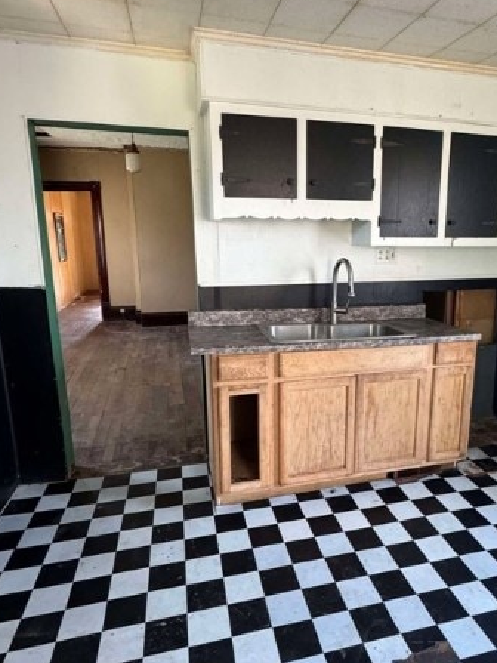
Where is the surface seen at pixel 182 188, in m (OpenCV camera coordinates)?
(-0.88, -2.03, 6.79)

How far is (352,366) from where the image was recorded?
2.39 metres

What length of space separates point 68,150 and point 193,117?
5.11 m

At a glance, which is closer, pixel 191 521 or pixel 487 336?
pixel 191 521

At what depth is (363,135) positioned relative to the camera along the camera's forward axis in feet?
8.15

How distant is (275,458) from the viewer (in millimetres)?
2426

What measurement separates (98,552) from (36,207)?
1.76 metres

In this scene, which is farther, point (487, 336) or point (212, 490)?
point (487, 336)

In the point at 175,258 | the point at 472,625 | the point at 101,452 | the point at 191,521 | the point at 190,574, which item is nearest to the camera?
the point at 472,625

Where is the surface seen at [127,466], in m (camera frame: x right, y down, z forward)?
(-0.70, 0.82, 2.93)

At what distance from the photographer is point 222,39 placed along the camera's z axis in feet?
7.66

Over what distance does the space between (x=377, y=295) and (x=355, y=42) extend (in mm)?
1439

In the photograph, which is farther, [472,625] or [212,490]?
[212,490]

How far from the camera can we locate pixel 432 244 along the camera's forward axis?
2.67m

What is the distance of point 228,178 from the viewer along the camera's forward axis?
7.91ft

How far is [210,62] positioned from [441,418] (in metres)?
2.25

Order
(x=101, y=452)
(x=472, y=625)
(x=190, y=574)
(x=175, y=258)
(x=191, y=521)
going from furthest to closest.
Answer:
(x=175, y=258)
(x=101, y=452)
(x=191, y=521)
(x=190, y=574)
(x=472, y=625)

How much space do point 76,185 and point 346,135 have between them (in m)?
5.55

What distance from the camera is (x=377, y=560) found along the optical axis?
6.40 feet

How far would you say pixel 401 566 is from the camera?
6.25 feet

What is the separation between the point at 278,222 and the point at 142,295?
4477mm

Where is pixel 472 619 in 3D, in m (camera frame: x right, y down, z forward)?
(0.83, 1.06, 1.61)

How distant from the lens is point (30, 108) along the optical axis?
258 centimetres
